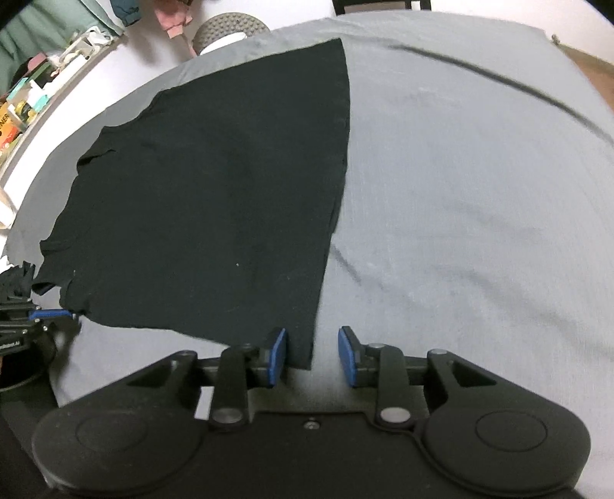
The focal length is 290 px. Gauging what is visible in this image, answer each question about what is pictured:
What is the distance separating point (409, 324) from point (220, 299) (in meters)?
0.148

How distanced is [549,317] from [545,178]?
13.4cm

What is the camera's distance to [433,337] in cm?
17.8

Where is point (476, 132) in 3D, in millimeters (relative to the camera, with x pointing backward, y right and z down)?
(-220, 164, -129)

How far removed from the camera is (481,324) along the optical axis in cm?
17.0

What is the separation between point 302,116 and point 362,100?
0.068m

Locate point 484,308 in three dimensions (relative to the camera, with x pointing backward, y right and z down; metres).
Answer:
(-0.174, 0.126, 0.032)

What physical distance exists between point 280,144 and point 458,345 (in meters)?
0.242

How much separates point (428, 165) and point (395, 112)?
3.10 inches

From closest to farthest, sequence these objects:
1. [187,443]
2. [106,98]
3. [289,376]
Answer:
[187,443] → [289,376] → [106,98]

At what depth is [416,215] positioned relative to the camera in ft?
0.677

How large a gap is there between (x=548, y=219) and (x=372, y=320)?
0.184m

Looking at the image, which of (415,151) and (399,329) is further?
(415,151)

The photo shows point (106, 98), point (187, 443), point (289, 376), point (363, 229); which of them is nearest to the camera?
point (187, 443)

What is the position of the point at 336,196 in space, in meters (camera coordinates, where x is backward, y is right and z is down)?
(-0.230, 0.023, -0.056)

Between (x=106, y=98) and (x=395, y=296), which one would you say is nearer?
(x=395, y=296)

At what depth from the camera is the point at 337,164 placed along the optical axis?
0.243 meters

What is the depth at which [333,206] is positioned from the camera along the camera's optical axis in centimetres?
22.8

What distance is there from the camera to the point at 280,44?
38.8cm

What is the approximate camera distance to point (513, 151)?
0.669 ft

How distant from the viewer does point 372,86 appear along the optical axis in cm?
27.4

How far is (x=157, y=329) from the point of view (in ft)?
0.766

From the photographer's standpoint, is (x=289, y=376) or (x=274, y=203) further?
(x=274, y=203)
